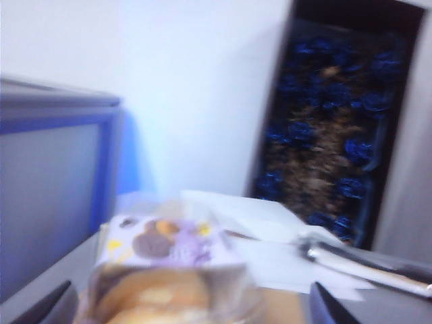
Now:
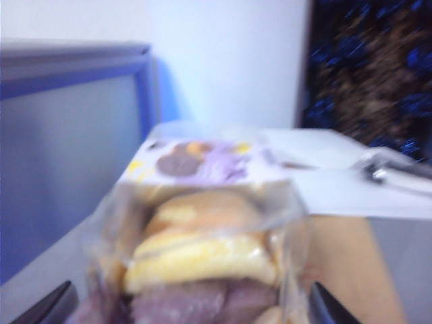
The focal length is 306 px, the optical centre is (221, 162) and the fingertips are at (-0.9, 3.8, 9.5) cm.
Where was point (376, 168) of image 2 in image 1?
[311, 247]
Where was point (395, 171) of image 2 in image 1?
[325, 252]
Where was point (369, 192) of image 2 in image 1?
[303, 269]
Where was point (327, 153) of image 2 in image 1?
[271, 225]
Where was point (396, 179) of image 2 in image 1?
[326, 259]
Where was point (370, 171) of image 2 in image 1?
[305, 249]
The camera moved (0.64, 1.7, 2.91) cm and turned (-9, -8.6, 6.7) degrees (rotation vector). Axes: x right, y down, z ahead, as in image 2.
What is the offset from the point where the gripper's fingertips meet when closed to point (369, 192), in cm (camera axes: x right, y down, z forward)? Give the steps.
Same point in image 1: (303, 269)
Lens distortion: small
With the camera's turn undone = (303, 269) rotated by (9, 8.6, -6.7) degrees = (360, 209)
Parallax in y = 209 − 192 = 17 px
Pixels from centre = 209 − 162 = 47 px
Depth = (focal length × move down − pixels from centre × move ahead) / parallax = (306 × 1.7 − 47 × 2.91) / 17 = (520.2 − 136.77) / 17 = 383.43 / 17 = 22.6 cm
Right of the camera = (x − centre x) × depth / focal length = (369 − 221) × 22.6 / 306 = 10.9 cm
Down from the camera = (y − centre y) × depth / focal length = (192 − 162) × 22.6 / 306 = 2.2 cm
Offset = (right, down, depth) − fingertips = (10.9, 2.2, 22.6) − (-0.9, 3.8, 9.5) = (11.8, -1.6, 13.1) cm
If I closed now, would that point be between the fingertips? no
